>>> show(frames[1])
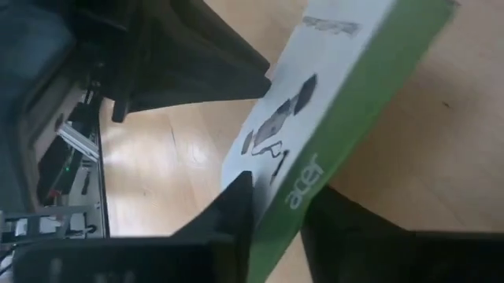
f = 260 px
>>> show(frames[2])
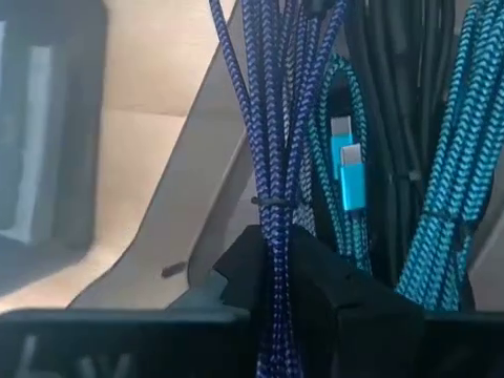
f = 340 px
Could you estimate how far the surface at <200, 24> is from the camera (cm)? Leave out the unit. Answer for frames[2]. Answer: 18.9
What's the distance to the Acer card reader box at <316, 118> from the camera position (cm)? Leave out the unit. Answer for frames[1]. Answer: 7.4
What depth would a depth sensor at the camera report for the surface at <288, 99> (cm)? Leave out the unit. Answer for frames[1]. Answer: 10.3
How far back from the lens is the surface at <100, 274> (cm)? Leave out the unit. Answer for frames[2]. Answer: 20.9
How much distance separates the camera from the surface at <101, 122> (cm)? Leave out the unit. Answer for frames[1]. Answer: 50.1
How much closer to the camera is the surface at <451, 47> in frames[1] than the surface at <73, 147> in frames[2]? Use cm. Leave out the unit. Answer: 11.7
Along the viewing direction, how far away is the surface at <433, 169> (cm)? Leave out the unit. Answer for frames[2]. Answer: 12.0
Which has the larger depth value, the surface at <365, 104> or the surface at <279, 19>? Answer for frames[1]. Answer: surface at <279, 19>
